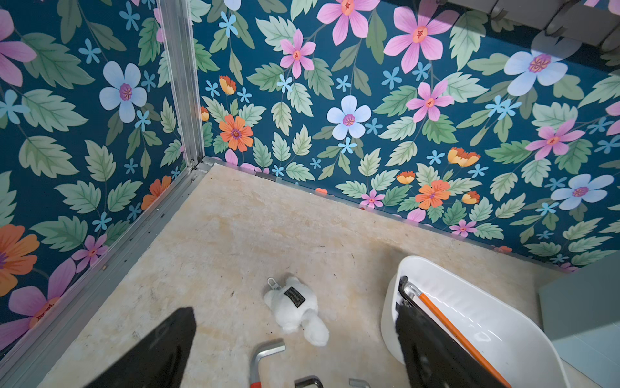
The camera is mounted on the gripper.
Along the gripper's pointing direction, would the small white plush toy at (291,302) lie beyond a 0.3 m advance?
No

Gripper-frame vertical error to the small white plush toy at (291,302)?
Down: 0.185 m

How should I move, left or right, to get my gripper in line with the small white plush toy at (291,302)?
left

